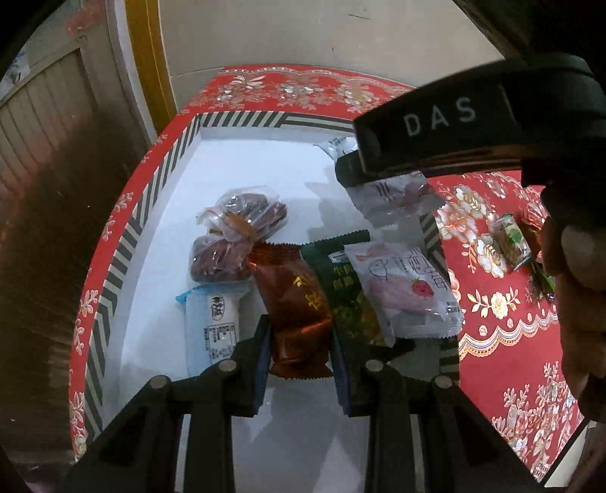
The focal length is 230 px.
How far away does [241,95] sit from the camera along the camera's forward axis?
295 millimetres

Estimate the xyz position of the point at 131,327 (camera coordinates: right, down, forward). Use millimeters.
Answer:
(-122, 48, 132)

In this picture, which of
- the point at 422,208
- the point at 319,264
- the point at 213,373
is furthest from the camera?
the point at 319,264

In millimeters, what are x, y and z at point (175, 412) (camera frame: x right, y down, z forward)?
(-43, 53, 60)

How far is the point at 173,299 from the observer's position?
146mm

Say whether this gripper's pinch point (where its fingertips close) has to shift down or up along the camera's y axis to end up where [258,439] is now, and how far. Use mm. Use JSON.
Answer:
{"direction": "down", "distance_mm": 74}

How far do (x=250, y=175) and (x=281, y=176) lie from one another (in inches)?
1.15

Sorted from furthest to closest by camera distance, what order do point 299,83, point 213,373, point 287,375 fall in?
point 299,83
point 287,375
point 213,373

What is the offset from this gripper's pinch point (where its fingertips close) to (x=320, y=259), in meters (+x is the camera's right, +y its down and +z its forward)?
(0.014, -0.036, 0.025)

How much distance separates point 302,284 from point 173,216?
13.8 cm

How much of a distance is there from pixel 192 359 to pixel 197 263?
0.187 feet

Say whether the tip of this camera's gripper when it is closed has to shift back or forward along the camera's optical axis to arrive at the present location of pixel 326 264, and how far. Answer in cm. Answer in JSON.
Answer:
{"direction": "forward", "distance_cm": 2.3}

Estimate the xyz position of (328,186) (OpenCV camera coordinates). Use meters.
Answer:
(0.026, -0.068, 0.204)

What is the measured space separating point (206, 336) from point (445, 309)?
0.14 metres

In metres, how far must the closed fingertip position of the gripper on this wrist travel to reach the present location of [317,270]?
0.04

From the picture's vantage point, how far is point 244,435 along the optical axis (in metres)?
0.11

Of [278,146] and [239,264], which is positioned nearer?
[239,264]

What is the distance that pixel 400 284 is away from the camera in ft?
0.41

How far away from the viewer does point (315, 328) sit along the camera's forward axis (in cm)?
10.5

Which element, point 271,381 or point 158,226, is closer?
point 271,381

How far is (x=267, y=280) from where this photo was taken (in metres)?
0.10

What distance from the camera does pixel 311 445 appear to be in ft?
0.37

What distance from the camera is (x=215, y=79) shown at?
33.6cm

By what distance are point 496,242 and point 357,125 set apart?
0.26 metres

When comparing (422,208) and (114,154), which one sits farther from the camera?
(114,154)

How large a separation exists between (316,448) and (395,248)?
142 millimetres

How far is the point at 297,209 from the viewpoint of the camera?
189 mm
